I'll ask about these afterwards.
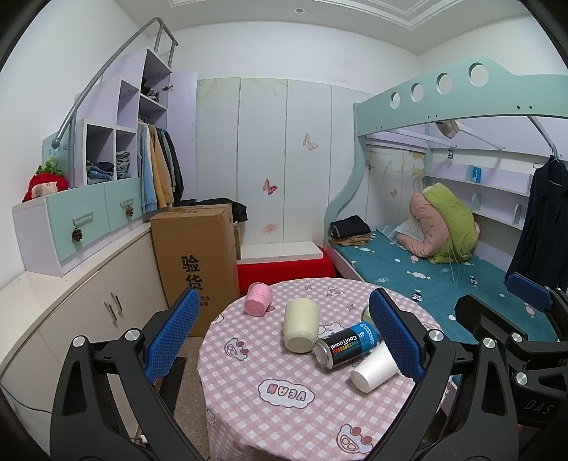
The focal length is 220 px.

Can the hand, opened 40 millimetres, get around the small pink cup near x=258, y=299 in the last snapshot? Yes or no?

no

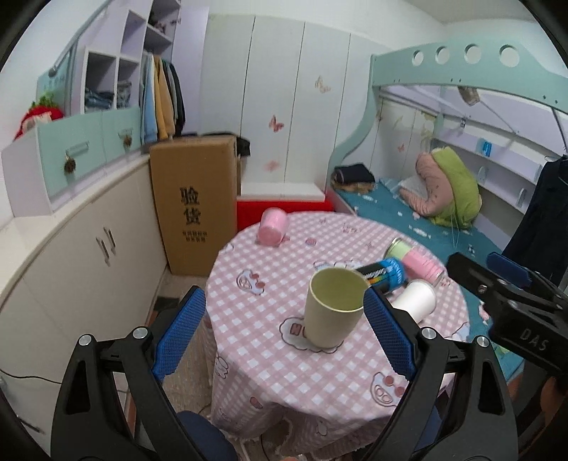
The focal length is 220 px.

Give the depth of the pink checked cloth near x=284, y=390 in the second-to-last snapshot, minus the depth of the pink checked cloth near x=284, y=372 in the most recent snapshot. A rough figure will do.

60 millimetres

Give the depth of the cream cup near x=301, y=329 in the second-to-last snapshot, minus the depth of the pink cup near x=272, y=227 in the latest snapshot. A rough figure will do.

-87 millimetres

